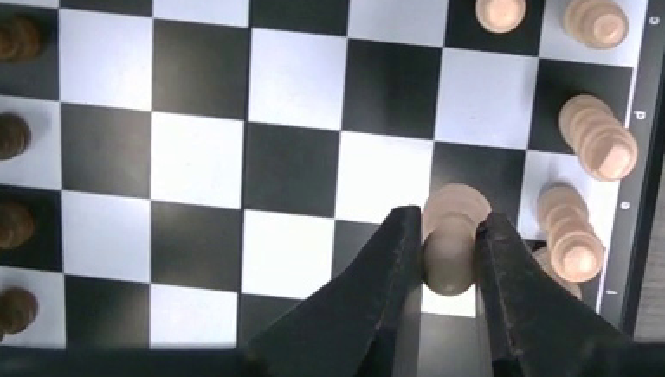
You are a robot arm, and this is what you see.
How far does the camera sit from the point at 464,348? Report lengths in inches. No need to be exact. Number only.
11
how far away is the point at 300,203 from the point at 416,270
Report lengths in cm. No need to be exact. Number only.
15
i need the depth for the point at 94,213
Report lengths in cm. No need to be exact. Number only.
28
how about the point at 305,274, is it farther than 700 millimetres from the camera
No
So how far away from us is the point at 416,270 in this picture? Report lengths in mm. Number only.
120
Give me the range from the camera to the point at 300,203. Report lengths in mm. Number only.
265
